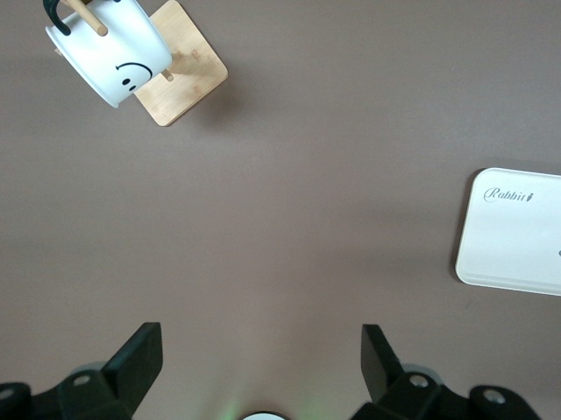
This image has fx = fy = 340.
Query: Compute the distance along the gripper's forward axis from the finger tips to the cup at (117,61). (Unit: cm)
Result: The cup at (117,61): 19.0 centimeters.
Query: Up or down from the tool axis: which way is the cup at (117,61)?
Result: Shift up.
